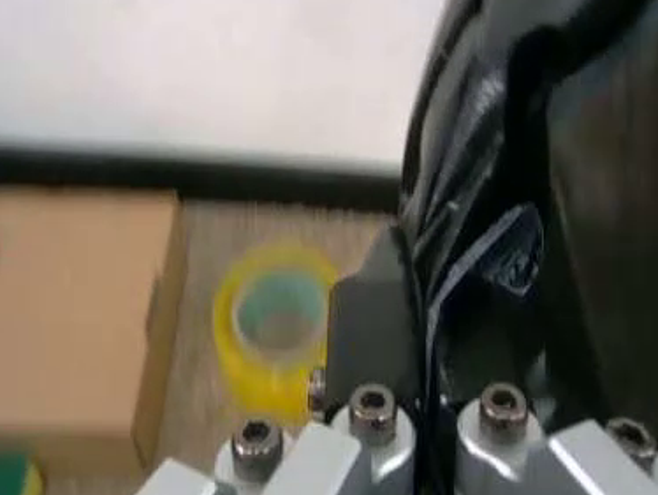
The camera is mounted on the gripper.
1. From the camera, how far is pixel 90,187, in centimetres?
It's about 63.1cm away.
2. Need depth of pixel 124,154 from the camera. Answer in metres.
Roughly 0.612m from the viewpoint.
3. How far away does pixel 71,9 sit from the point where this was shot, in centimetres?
Around 52.4cm.
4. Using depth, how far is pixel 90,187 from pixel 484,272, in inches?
~23.4in
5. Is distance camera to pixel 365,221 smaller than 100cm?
yes
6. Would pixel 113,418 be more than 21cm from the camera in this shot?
yes
